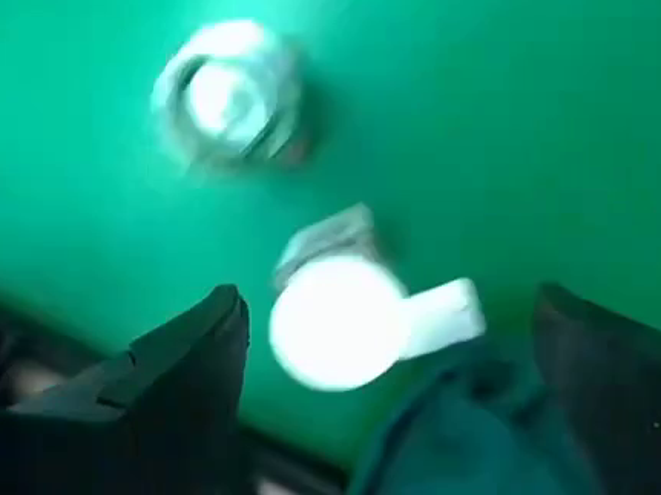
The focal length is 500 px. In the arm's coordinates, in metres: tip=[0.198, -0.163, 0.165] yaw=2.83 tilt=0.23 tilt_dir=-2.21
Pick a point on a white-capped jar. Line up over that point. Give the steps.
White-capped jar: pixel (335, 319)
Spot straight below the gripper: (354, 247)
Gap right in the picture ≈ -0.008 m
Gap up in the picture ≈ -0.023 m
Picture right, in the arm's axes = (cos(yaw), sin(yaw)) = (cos(2.83), sin(2.83)) = (-0.952, 0.307)
Picture up, in the arm's axes = (-sin(yaw), cos(yaw)) = (-0.307, -0.952)
Move = gap right × picture right + gap up × picture up = -0.008 × (-0.952, 0.307) + (-0.023) × (-0.307, -0.952) = (0.015, 0.019) m
New position = tip + move = (0.198, -0.163) + (0.015, 0.019) = (0.213, -0.144) m
Length of the move = √(0.015² + 0.019²) = 0.024 m
Lined up before the move (within 0.02 m)? 0.024 ≥ 0.02, so no
